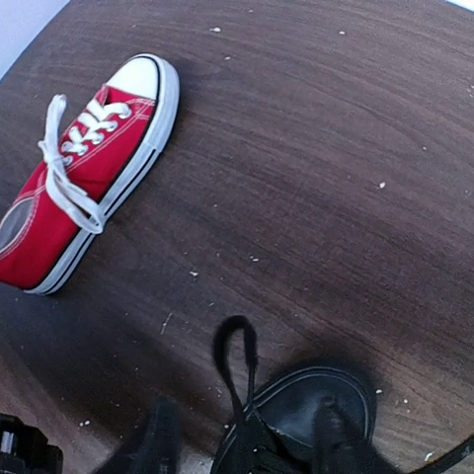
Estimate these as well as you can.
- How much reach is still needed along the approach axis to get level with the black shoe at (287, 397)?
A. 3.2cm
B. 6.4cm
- B
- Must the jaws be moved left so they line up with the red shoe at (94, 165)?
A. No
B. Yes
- B
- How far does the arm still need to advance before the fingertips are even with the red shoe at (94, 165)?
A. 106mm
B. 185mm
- B
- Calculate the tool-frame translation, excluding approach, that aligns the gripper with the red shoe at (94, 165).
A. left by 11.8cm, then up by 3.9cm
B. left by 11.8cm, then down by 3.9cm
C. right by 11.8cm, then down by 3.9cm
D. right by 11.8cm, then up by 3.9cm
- A
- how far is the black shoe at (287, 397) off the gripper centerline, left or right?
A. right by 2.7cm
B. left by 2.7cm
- A
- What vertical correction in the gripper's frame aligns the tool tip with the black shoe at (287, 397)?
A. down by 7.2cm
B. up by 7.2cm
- A
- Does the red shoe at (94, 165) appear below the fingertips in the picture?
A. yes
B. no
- B
